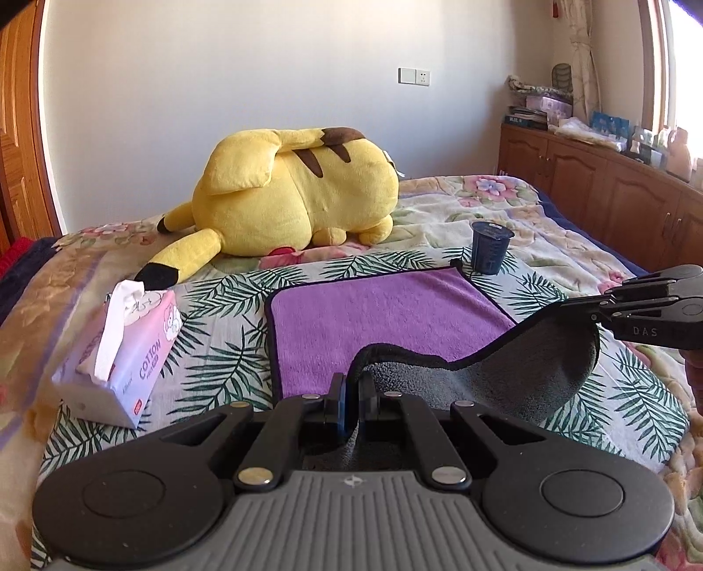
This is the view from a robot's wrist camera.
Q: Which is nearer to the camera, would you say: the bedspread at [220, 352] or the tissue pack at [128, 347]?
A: The nearer one is the tissue pack.
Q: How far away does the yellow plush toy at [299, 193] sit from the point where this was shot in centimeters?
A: 52.7cm, roughly.
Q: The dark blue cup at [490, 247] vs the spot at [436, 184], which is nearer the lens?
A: The dark blue cup at [490, 247], I think.
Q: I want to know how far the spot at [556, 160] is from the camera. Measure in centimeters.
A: It's roughly 124.4cm from the lens.
